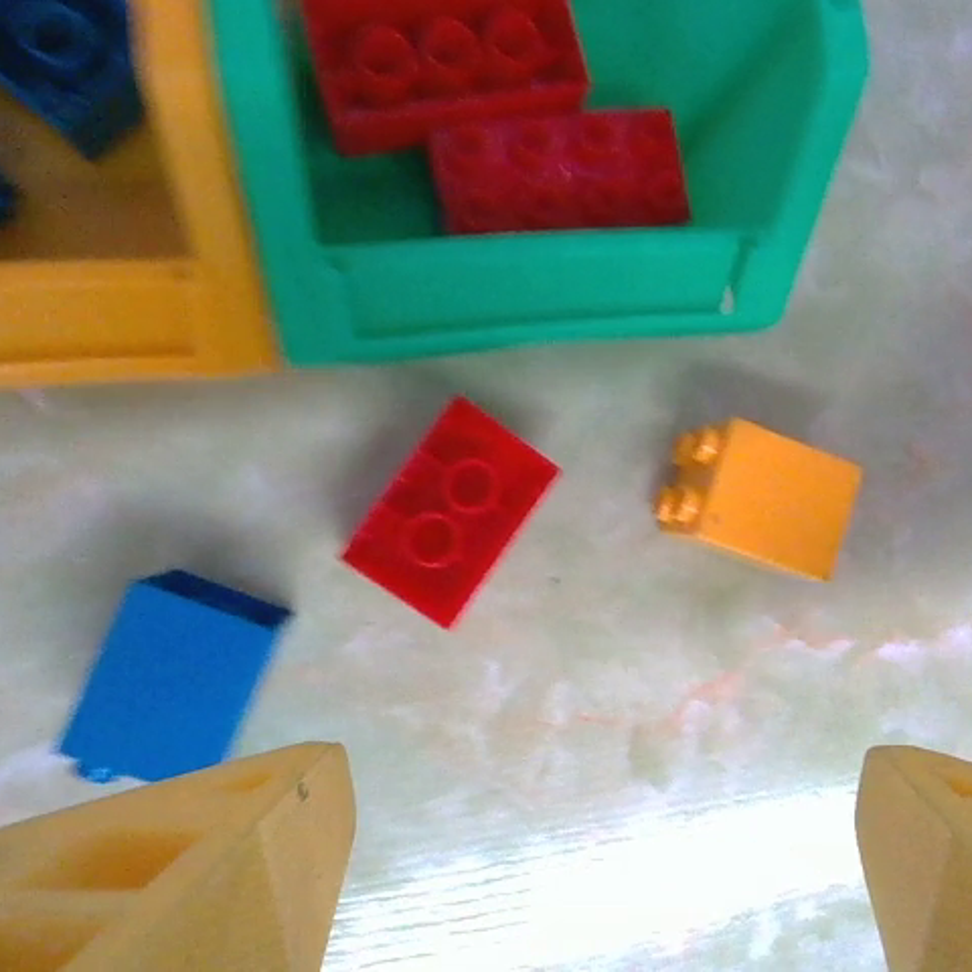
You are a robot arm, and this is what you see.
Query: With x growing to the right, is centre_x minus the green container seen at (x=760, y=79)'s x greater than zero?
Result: No
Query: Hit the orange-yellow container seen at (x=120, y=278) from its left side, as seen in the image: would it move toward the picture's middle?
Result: Yes
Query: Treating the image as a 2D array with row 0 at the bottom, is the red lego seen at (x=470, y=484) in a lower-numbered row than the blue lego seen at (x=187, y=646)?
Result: No
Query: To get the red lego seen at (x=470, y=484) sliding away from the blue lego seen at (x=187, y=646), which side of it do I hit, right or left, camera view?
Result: Left
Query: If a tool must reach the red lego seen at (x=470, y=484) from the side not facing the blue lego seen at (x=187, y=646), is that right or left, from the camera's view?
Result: Right
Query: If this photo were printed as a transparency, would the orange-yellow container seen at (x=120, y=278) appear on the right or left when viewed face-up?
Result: Left
